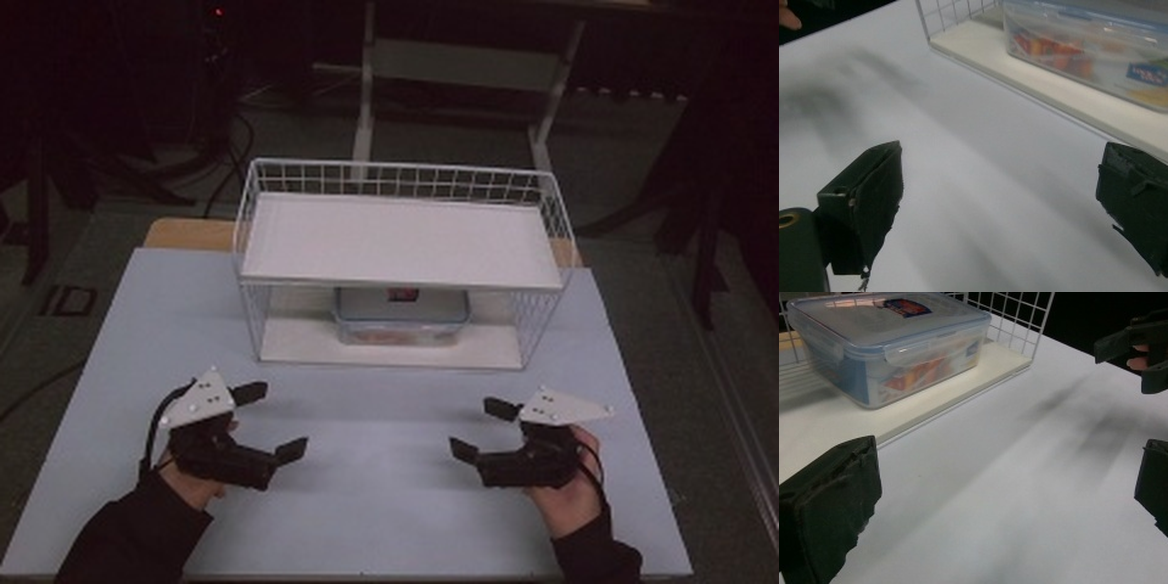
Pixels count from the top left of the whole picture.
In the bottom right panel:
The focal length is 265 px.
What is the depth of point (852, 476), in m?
0.07
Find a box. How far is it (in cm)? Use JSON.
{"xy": [890, 347], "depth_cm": 23.4}
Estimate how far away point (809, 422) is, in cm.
23.5
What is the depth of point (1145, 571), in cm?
19.8
